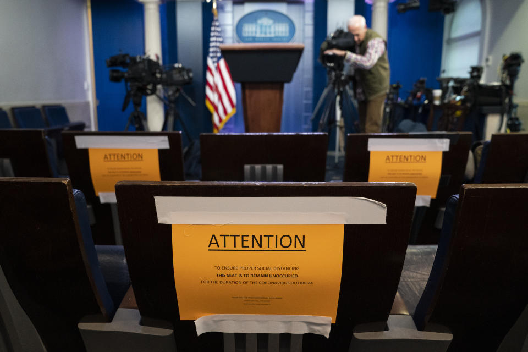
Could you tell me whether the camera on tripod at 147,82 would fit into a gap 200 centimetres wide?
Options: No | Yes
Yes
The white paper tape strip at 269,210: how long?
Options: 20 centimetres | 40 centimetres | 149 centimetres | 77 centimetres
40 centimetres
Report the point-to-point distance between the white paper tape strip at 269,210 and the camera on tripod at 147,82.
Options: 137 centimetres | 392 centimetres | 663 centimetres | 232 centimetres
392 centimetres
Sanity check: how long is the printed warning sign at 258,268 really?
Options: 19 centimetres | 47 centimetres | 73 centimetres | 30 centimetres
30 centimetres
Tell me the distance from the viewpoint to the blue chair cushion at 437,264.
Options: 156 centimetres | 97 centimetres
97 centimetres
